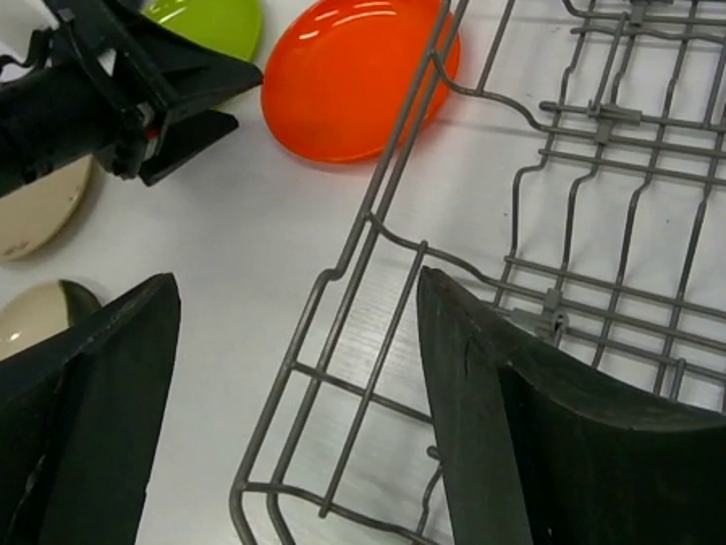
Prompt: Going 47 centimetres along the direction the fingers point: short of the orange plate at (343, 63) still? Write 1 for yes and 0 for no.
Response: 0

Prompt: If the hand keeps moving straight where it points, how far until the fingertips are level with the dish rack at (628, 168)? [centimeters]
Response: 16.1 centimetres

Prompt: Does the end effector have to travel left to line up with the dish rack? Write 1 for yes and 0 for no.
Response: 0

Prompt: How far left/right must the TCP travel to sit in line with the orange plate? [centimeters]
Response: right 2.4 centimetres

